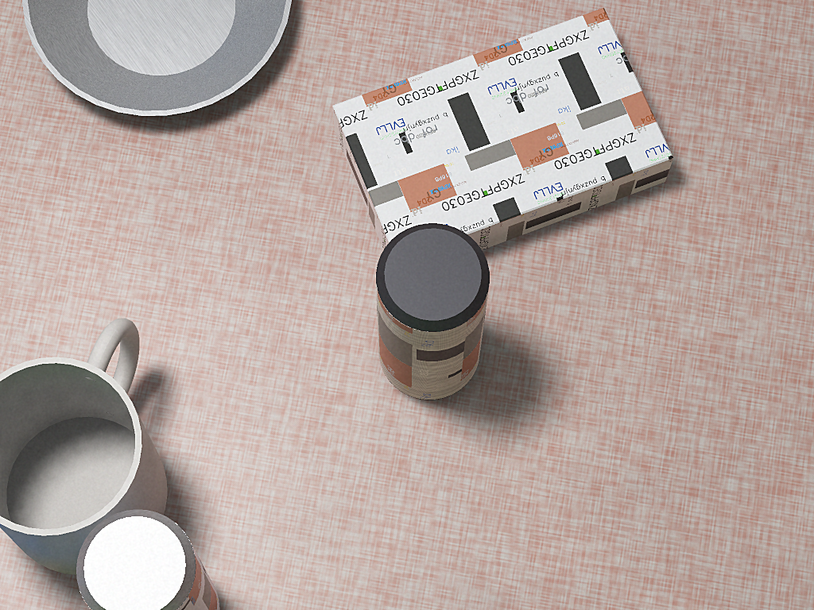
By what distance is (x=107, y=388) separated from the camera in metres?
0.967

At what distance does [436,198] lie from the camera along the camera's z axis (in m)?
1.050

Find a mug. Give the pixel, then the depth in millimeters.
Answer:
(74, 449), 1044 millimeters

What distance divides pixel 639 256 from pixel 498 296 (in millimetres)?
79

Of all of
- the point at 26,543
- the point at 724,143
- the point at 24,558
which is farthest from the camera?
the point at 724,143

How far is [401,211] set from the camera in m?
1.048

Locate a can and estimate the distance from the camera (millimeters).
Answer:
(431, 310), 931 millimeters

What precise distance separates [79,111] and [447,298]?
0.922ft

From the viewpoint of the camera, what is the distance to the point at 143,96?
1.090 m

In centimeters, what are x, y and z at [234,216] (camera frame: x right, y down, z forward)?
(-9.3, -4.8, 108.6)

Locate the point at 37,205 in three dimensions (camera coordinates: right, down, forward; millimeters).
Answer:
(-199, -54, 1088)

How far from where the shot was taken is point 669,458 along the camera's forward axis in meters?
1.047

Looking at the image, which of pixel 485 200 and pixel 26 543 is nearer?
pixel 26 543

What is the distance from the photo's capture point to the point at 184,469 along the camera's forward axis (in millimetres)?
1045

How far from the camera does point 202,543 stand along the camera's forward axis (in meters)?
1.033

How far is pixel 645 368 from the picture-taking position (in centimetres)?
106.2

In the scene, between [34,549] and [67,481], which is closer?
[34,549]

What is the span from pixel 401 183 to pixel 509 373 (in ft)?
0.376
